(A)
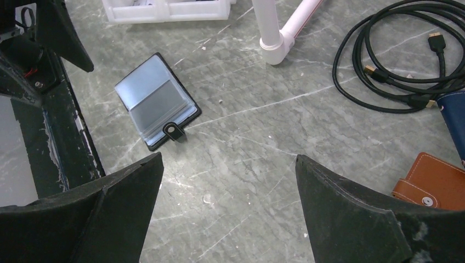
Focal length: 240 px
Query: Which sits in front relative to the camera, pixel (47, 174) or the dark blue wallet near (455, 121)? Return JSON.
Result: {"answer": "dark blue wallet near (455, 121)"}
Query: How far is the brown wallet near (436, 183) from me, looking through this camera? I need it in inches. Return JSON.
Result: {"answer_in": 10.1}
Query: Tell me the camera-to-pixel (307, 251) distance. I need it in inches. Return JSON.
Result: {"answer_in": 11.2}
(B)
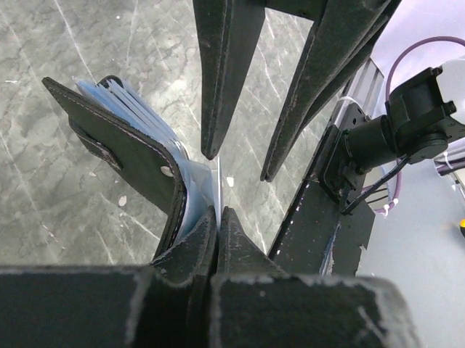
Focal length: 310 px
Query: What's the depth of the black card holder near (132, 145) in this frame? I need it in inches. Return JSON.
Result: {"answer_in": 5.4}
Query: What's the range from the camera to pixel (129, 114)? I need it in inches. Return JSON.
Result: {"answer_in": 5.7}
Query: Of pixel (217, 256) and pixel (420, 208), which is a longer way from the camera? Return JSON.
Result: {"answer": "pixel (420, 208)"}
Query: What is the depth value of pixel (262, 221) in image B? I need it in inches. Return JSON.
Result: {"answer_in": 12.3}
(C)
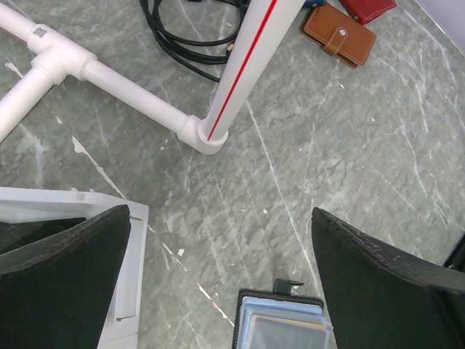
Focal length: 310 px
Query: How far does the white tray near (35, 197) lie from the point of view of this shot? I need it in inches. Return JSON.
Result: {"answer_in": 10.0}
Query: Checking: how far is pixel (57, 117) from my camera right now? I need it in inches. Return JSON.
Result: {"answer_in": 13.8}
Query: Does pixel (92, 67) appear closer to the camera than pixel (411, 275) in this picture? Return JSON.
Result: {"answer": false}
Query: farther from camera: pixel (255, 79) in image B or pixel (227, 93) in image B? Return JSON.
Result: {"answer": "pixel (255, 79) in image B"}
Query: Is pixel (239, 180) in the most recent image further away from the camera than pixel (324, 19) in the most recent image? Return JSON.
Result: {"answer": false}
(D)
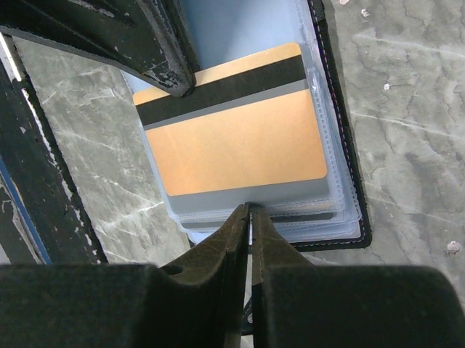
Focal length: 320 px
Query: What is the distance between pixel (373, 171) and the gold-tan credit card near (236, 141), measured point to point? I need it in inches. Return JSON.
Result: {"answer_in": 2.4}
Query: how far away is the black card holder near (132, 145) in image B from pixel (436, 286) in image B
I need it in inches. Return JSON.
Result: {"answer_in": 21.5}
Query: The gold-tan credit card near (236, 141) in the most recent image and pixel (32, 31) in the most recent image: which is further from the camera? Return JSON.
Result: {"answer": "gold-tan credit card near (236, 141) in the most recent image"}
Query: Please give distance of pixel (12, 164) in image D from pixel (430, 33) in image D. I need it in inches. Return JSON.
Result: {"answer_in": 11.0}
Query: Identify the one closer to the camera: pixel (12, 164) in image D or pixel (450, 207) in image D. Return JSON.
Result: {"answer": "pixel (450, 207) in image D"}
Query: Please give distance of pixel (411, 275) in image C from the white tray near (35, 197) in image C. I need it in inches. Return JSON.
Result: {"answer_in": 10.7}
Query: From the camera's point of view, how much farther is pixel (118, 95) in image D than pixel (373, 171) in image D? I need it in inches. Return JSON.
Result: {"answer_in": 2.0}
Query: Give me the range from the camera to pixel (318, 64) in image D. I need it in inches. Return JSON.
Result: {"answer_in": 4.7}
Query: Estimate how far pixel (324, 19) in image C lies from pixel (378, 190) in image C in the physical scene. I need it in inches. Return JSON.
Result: {"answer_in": 10.2}
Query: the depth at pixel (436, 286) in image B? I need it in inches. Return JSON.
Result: {"answer_in": 19.3}
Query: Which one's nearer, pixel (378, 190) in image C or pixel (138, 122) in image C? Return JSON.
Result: {"answer": "pixel (138, 122) in image C"}
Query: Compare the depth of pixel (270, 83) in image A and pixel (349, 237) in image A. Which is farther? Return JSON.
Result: {"answer": "pixel (270, 83) in image A"}
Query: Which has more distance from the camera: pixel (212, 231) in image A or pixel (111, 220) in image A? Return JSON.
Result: {"answer": "pixel (212, 231) in image A"}
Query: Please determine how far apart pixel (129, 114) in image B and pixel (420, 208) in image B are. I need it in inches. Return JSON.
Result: {"answer_in": 22.1}
